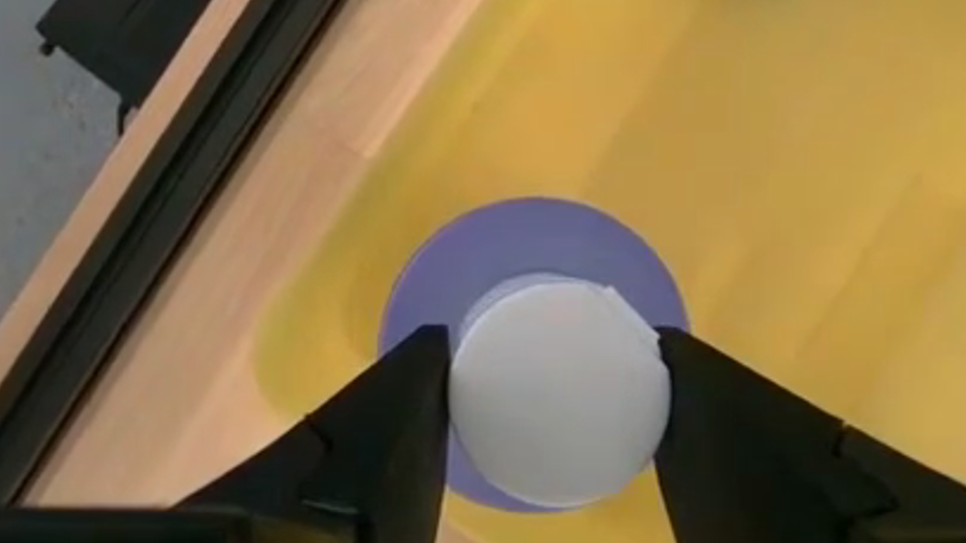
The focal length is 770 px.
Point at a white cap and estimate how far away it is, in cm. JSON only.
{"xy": [558, 373], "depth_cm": 9.1}
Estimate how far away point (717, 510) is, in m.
0.082
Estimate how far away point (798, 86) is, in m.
0.261
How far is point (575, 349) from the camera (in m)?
0.091
